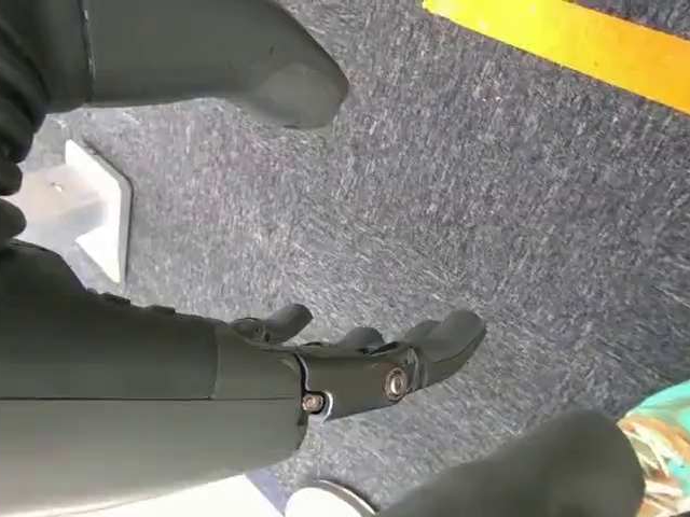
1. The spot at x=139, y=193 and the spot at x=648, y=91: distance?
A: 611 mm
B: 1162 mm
B: 1162 mm
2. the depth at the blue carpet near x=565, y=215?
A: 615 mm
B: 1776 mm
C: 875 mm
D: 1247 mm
A: 615 mm
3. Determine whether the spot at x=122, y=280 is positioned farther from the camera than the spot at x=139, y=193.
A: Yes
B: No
A: Yes
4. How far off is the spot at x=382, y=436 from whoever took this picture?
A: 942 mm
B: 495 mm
A: 942 mm
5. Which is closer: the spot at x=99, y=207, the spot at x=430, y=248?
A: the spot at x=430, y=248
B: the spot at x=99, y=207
A: the spot at x=430, y=248
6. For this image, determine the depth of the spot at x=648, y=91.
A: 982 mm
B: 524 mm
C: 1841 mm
B: 524 mm
